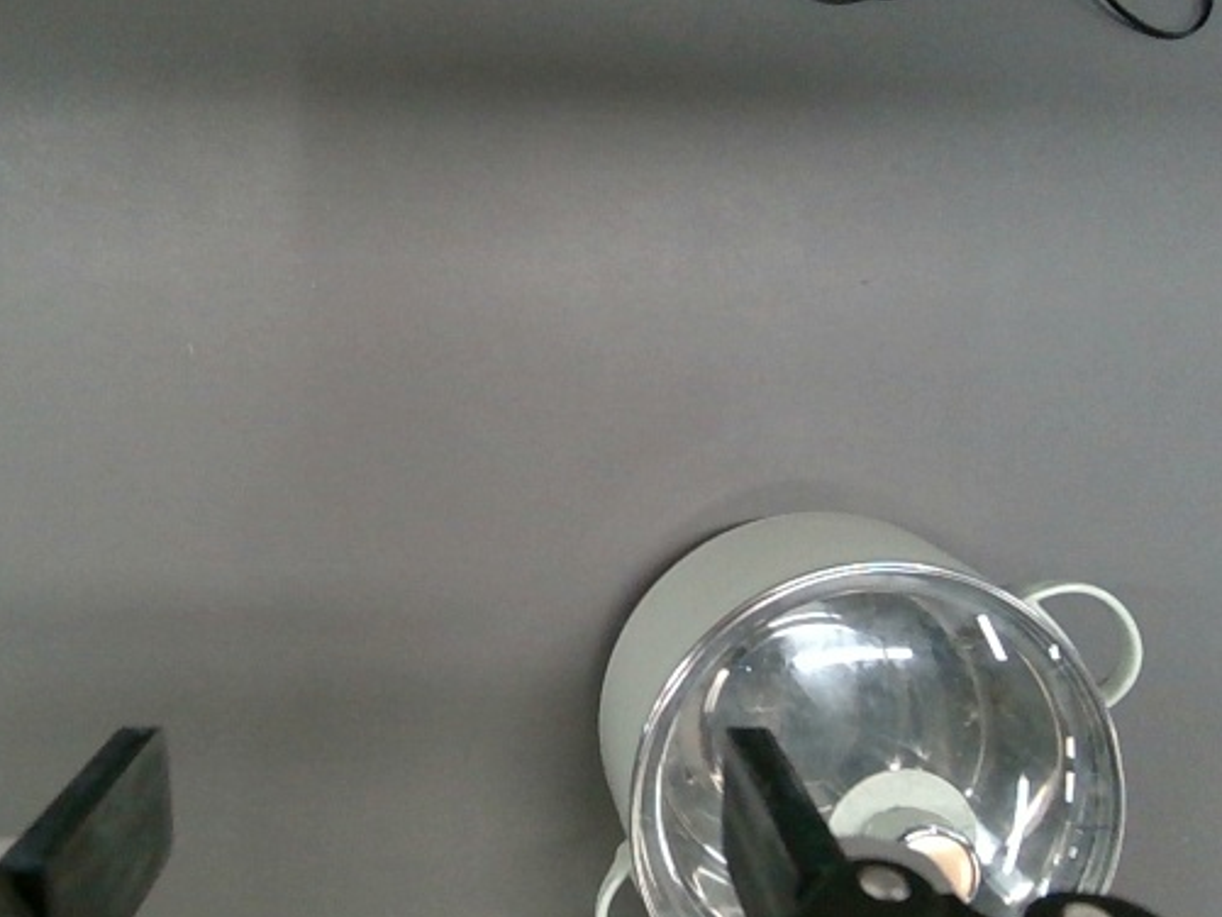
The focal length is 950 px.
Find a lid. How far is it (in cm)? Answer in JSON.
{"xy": [940, 723], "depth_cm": 53.5}
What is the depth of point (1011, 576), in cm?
57.9
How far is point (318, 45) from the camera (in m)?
0.554
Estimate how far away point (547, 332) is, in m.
0.567
